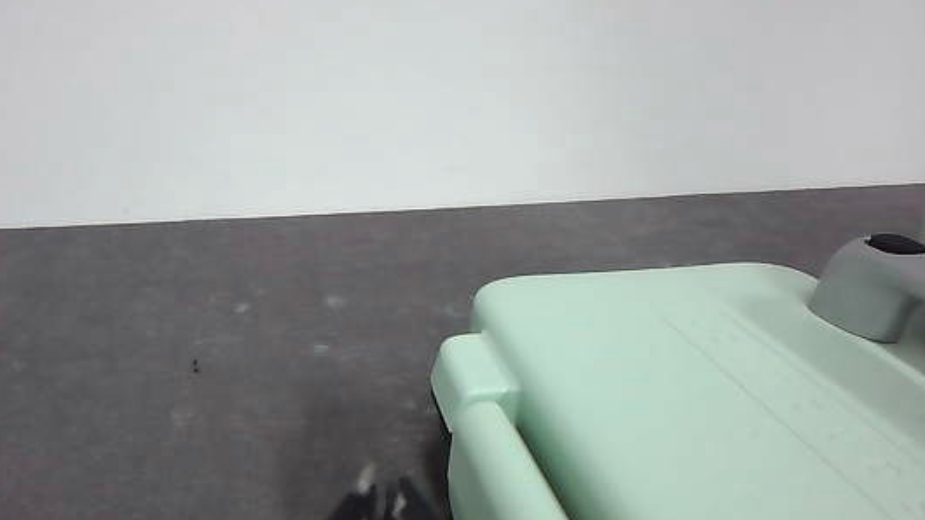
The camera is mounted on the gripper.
How far does the mint-green cover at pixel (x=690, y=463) sit to either side of the jaws, in inches? Reply in plain English.
Answer: Probably 3.6 in to the right.
